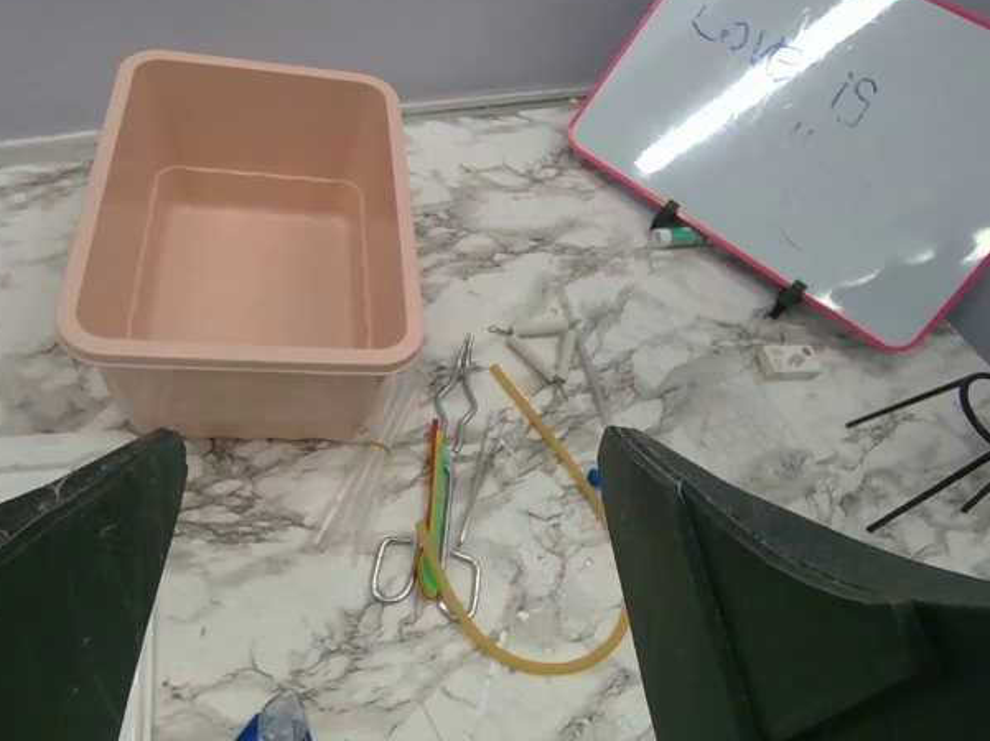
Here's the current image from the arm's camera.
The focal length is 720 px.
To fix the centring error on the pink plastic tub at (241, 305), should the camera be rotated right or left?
left
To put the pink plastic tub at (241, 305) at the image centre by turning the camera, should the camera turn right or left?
left
